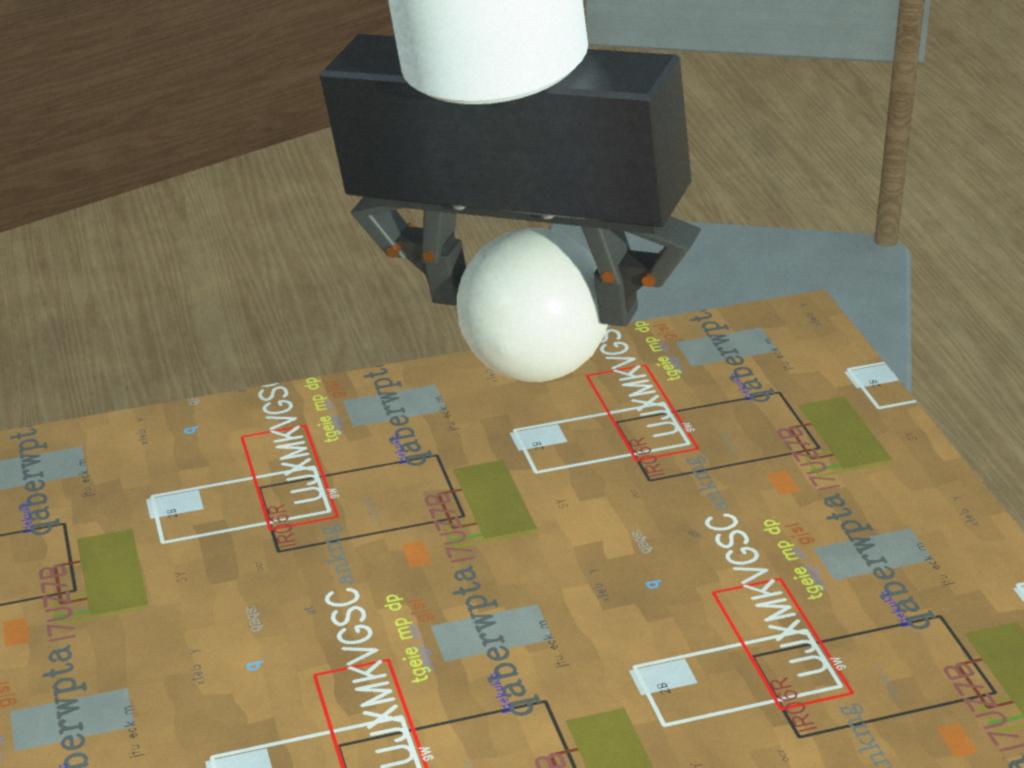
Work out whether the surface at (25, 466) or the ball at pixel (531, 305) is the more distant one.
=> The surface at (25, 466) is deeper.
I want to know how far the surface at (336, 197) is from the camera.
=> 3.41 metres or so.
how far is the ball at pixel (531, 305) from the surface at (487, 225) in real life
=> ~2.64 metres
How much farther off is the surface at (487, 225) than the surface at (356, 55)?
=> By about 2.64 metres.
